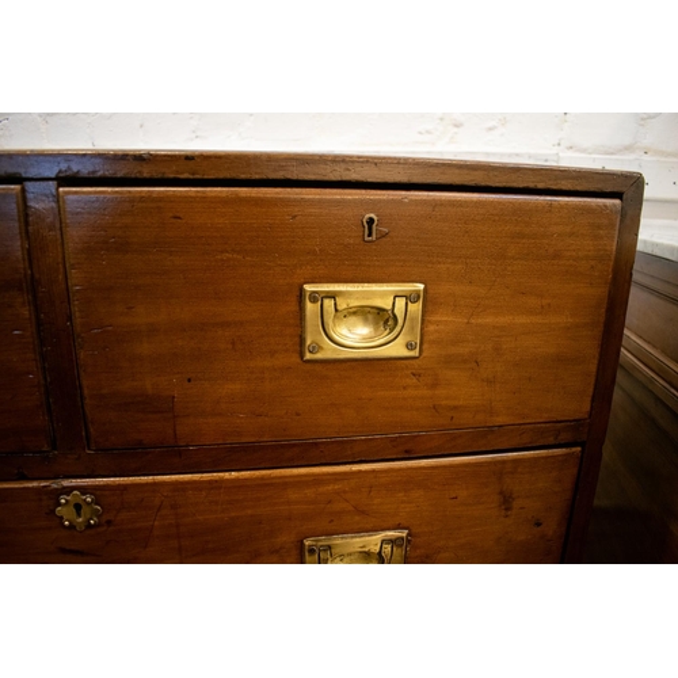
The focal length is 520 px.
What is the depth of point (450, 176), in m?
0.405
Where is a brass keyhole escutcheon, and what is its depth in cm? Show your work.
Pixel: (77, 510)
Edge pixels: (58, 505), (98, 517)
Size in the image = sqrt((98 - 58)**2 + (517 - 505)**2) = 42 px
True size ~ 3.4 cm
Distance = focal length * true size / size in the image = 520 * 3.4 / 42 = 42.1 cm
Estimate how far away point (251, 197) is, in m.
0.388
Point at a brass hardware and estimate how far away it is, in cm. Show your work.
Pixel: (361, 322)
Edge pixels: (304, 324), (421, 317)
Size in the image = sqrt((421 - 304)**2 + (324 - 317)**2) = 117 px
True size ~ 9.4 cm
Distance = focal length * true size / size in the image = 520 * 9.4 / 117 = 41.8 cm
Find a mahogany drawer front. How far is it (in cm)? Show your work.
Pixel: (248, 278)
Edge pixels: (73, 315), (606, 298)
Size in the image = sqrt((606 - 73)**2 + (315 - 298)**2) = 533 px
True size ~ 42.7 cm
Distance = focal length * true size / size in the image = 520 * 42.7 / 533 = 41.7 cm
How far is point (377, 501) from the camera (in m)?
0.465
